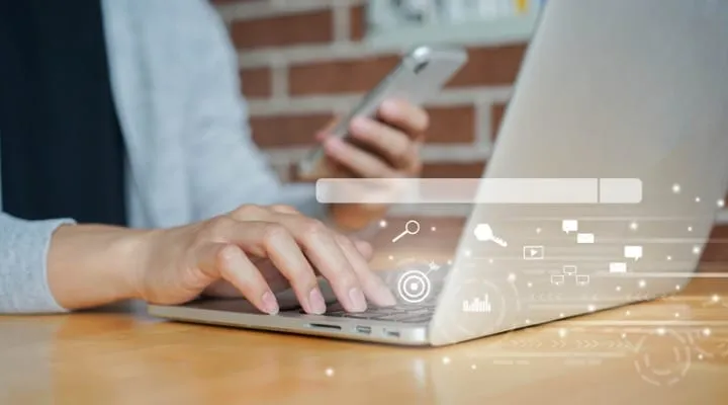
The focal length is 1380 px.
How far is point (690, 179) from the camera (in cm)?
119.8
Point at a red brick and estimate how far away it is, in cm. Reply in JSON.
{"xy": [340, 75], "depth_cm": 244.0}
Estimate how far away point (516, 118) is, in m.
0.99
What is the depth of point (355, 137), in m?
1.69
